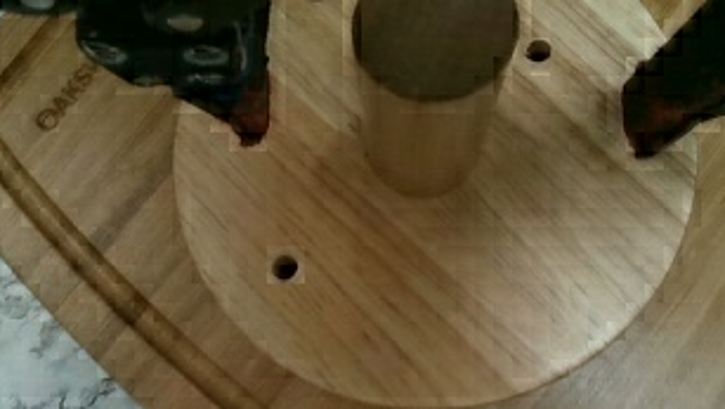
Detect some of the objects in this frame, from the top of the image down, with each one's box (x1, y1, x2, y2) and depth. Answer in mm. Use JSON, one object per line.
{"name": "round wooden disc", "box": [175, 0, 697, 407], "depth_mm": 192}
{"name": "wooden cylinder", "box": [352, 0, 517, 196], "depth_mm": 135}

